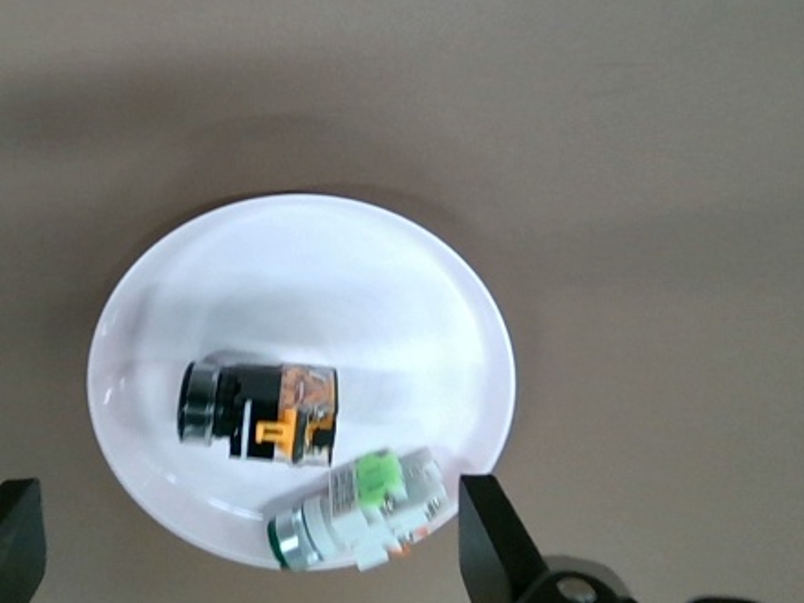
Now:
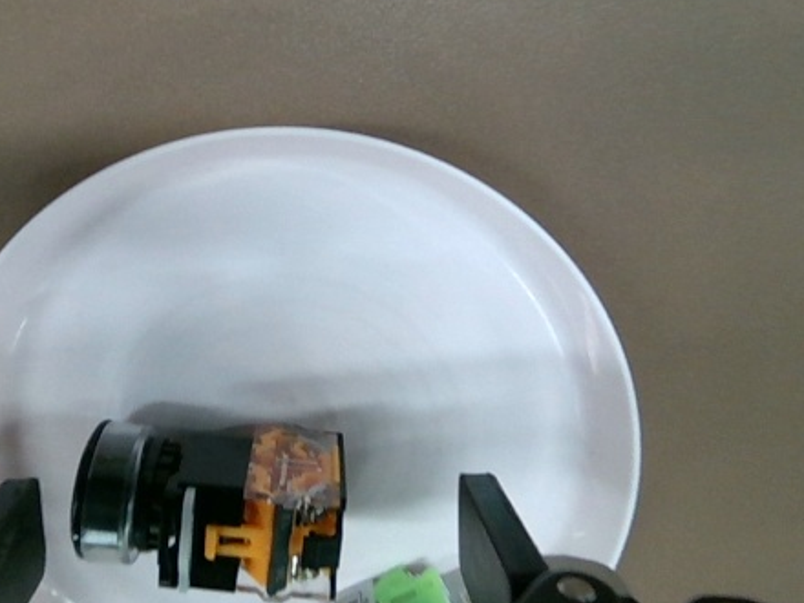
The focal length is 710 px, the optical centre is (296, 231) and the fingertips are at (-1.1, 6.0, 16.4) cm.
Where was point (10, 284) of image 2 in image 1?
[137, 279]
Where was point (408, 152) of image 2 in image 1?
[384, 212]
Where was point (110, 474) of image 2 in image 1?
[199, 393]
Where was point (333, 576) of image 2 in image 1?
[330, 451]
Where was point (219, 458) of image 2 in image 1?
[263, 385]
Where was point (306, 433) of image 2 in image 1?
[314, 370]
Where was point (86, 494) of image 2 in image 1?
[186, 404]
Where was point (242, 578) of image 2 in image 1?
[276, 452]
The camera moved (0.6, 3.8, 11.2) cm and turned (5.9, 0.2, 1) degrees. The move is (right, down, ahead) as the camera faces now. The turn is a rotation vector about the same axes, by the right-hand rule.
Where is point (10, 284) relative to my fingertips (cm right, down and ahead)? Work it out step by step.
Same point in image 1: (137, 279)
Lens distortion: small
Without the rotation = (137, 279) rotated by (-5.9, -0.2, -1) degrees = (134, 356)
Parallax in x = 134 - 10 = 124 px
Pixels from centre = 134 - 296 = -162 px
Depth = (focal length · move right - pixels from centre · move ahead) / parallax = (710 · 0.6 - (-162) · 11.2) / 124 = (426 - (-1814.4)) / 124 = 2240.4 / 124 = 18.1 cm
Right of the camera = (x - centre x) · depth / focal length = (10 - 296) · 18.1 / 710 = -7.3 cm
Down from the camera = (y - centre y) · depth / focal length = (284 - 231) · 18.1 / 710 = 1.4 cm
From the fingertips = (right, down, depth) - fingertips = (-7.3, 1.4, 18.1) - (-1.1, 6.0, 16.4) = (-6.2, -4.6, 1.7) cm
Between the fingers? no
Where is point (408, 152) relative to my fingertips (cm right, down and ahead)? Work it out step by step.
Same point in image 1: (384, 212)
Lens distortion: small
Without the rotation = (384, 212) rotated by (-5.9, -0.2, -1) degrees = (382, 284)
Parallax in y = 284 - 152 = 132 px
Pixels from centre = 284 - 231 = 53 px
Depth = (focal length · move down - pixels from centre · move ahead) / parallax = (710 · 3.8 - 53 · 11.2) / 132 = (2698 - 593.6) / 132 = 2104.4 / 132 = 15.9 cm
Right of the camera = (x - centre x) · depth / focal length = (408 - 296) · 15.9 / 710 = 2.5 cm
Down from the camera = (y - centre y) · depth / focal length = (152 - 231) · 15.9 / 710 = -1.8 cm
From the fingertips = (right, down, depth) - fingertips = (2.5, -1.8, 15.9) - (-1.1, 6.0, 16.4) = (3.6, -7.8, -0.5) cm
Between the fingers? no
